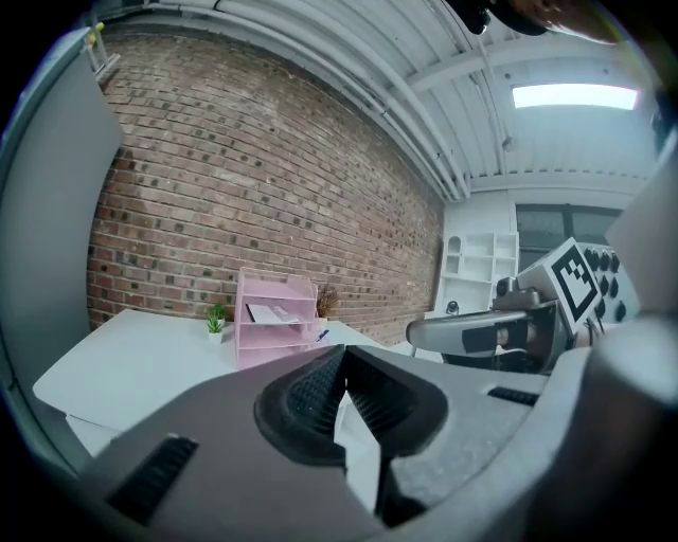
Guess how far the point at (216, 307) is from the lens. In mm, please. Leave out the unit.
598
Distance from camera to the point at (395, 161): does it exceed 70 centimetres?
yes
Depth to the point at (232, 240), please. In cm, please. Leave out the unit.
66.2
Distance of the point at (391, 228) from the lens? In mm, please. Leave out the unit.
1414
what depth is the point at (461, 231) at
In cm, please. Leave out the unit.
212.7
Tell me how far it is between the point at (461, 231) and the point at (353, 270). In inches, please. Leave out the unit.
83.5
